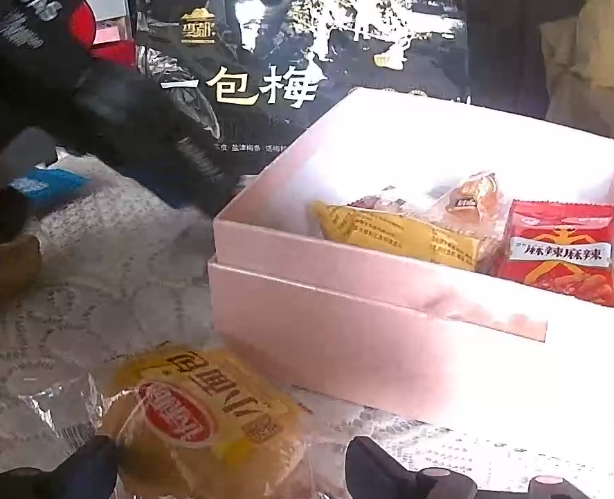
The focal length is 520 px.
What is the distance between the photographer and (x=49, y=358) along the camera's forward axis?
0.207 m

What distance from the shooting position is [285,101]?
0.349 m

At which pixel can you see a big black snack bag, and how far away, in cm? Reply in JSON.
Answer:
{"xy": [302, 43], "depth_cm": 34.0}

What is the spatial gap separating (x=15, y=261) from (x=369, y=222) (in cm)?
18.6

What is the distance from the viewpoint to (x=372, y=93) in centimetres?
31.7

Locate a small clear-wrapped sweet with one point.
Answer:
(468,199)

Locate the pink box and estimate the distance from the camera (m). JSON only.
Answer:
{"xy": [371, 300], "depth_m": 0.165}

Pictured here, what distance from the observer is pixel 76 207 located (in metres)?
0.332

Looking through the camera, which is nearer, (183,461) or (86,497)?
(86,497)

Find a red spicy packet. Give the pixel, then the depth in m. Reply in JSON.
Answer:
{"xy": [561, 255], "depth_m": 0.227}

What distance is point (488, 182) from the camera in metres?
0.267

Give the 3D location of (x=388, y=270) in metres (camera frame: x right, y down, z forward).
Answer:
(0.025, 0.006, 0.158)

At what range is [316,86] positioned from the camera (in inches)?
13.60

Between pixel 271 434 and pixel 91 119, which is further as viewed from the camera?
pixel 91 119

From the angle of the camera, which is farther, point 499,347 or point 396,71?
point 396,71

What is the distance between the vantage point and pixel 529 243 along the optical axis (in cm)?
24.1

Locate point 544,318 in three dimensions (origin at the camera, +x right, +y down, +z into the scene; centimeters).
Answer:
(7.3, 1.9, 14.5)

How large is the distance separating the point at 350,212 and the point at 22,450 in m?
0.168

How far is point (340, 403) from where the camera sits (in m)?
0.190

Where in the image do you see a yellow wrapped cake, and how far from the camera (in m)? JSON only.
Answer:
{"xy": [205, 431], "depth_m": 0.115}

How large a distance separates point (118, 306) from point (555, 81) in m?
1.932

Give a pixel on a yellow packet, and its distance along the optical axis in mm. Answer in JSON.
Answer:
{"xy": [399, 234], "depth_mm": 220}

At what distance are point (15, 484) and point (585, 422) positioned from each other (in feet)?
0.561
